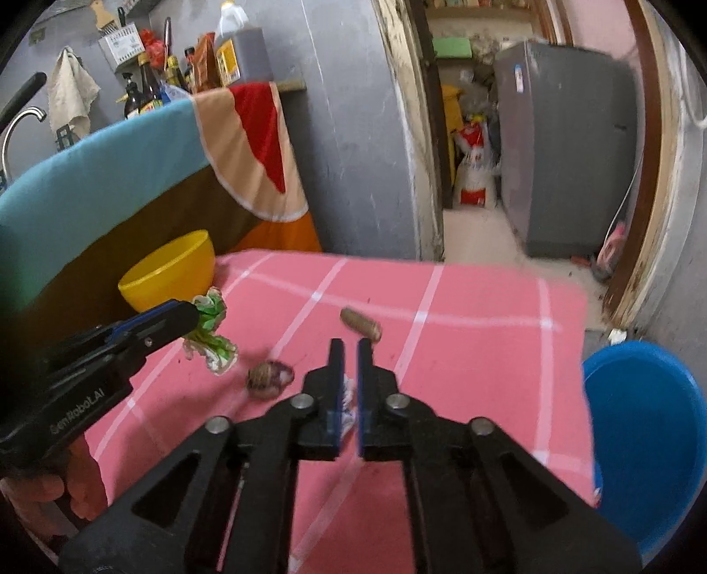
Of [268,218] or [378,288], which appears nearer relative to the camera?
[378,288]

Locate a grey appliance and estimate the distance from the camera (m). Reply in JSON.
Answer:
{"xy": [557, 146], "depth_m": 0.613}

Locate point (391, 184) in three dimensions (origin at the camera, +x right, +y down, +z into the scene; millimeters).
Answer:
(99, -223, 597)

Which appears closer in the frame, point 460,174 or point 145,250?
point 145,250

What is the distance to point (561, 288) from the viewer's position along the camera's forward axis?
0.190 meters

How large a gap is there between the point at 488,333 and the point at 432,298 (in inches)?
2.47

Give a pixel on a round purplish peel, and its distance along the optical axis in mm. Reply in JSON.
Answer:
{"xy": [270, 375], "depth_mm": 184}

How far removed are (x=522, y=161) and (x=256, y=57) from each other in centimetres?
94.8

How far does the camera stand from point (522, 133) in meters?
0.737

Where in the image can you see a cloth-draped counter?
[111,186]

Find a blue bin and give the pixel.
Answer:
(650, 442)

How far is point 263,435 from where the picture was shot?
2.43 inches

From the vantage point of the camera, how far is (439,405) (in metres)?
0.150

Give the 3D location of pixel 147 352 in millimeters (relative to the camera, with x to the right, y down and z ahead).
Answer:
(-102, 36, 106)

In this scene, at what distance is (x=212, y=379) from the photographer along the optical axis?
202 millimetres

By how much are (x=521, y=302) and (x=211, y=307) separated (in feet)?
0.754

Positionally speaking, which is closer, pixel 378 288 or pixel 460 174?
pixel 378 288

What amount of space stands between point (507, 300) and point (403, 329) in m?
0.092

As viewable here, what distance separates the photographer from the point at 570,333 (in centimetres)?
15.6

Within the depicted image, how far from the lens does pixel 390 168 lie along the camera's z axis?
573 millimetres

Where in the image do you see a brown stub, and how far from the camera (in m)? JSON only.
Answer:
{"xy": [360, 325], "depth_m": 0.215}

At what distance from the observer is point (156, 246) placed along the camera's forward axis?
310 millimetres

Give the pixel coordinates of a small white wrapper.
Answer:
(349, 398)
